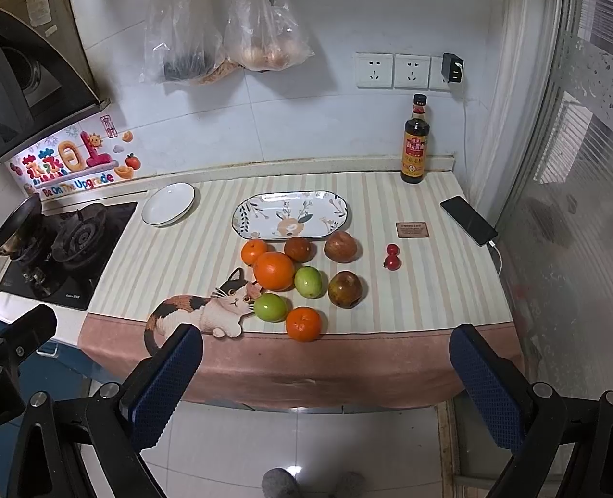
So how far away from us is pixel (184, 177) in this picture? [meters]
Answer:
From the lens, pixel (184, 177) is about 0.847 m away.
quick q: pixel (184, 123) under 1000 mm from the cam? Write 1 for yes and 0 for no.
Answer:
1
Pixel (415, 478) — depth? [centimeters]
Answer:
The depth of pixel (415, 478) is 85.3 cm.
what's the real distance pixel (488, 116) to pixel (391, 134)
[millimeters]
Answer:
Pixel (391, 134) lies at a distance from pixel (488, 116) of about 264 mm.
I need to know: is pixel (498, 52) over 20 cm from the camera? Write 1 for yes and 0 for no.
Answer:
1
